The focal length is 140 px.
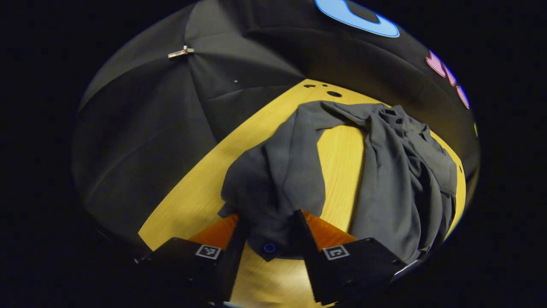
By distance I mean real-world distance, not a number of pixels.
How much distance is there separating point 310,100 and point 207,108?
407 mm

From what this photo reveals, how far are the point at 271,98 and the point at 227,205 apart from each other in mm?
526

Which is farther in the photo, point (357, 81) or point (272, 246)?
point (357, 81)

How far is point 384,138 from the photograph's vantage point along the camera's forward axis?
0.193 metres

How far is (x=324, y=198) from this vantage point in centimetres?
14.3

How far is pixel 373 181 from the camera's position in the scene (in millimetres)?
149

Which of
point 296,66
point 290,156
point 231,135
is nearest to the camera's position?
point 290,156

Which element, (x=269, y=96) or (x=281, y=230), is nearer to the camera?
(x=281, y=230)

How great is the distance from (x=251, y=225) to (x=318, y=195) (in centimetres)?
8.1

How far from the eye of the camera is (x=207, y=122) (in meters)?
0.523

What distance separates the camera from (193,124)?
18.84 inches

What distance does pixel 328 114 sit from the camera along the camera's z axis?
237 mm

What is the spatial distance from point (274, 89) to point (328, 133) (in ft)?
1.339

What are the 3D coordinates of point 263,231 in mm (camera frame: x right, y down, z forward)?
(-10, 82, 115)

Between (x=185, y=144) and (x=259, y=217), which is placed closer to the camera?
(x=259, y=217)

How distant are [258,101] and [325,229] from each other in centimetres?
55.9

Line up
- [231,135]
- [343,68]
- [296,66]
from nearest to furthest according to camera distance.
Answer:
[231,135] → [343,68] → [296,66]

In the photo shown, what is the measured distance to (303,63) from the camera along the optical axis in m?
0.407

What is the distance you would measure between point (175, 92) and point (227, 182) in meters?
0.475

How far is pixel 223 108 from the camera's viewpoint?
0.507 metres

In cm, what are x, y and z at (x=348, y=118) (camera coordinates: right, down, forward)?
(15.0, -8.7, 23.4)

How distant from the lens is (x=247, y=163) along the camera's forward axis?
16.7cm

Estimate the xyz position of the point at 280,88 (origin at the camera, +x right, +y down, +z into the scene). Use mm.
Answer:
(30, -326, 509)
